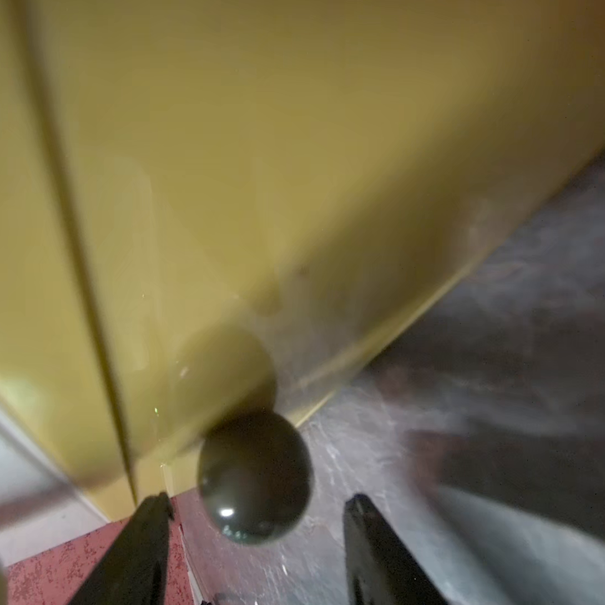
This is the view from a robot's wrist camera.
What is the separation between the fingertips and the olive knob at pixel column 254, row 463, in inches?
1 inch

